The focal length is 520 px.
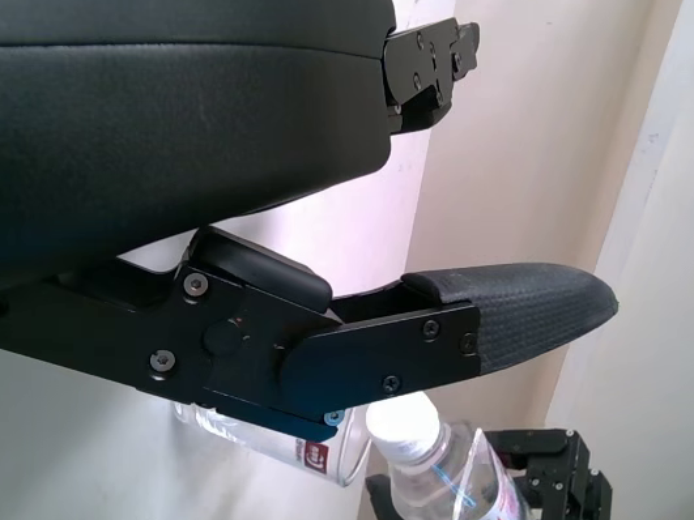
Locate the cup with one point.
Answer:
(309, 448)

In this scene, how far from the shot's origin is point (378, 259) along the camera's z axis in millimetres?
549

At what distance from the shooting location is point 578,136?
64.3 cm

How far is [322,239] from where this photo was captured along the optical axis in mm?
373

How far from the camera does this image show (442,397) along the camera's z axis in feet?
2.54

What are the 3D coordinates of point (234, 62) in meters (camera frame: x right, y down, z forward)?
(-0.014, -0.025, 0.065)

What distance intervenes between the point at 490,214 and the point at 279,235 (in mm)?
457

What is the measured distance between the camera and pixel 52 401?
165 millimetres

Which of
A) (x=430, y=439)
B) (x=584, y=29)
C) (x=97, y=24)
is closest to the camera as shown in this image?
(x=97, y=24)

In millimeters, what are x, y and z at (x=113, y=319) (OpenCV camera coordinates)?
(-39, 10, 85)

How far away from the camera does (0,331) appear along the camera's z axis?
7.9cm

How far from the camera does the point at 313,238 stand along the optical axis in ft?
1.17

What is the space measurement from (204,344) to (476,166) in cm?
63.9

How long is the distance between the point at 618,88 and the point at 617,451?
0.52 m

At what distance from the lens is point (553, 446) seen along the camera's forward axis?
299 mm

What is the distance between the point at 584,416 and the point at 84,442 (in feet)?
2.45

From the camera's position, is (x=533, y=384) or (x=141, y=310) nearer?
(x=141, y=310)

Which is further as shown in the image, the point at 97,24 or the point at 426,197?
the point at 426,197

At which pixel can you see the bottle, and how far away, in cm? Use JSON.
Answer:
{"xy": [455, 495], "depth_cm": 23.1}
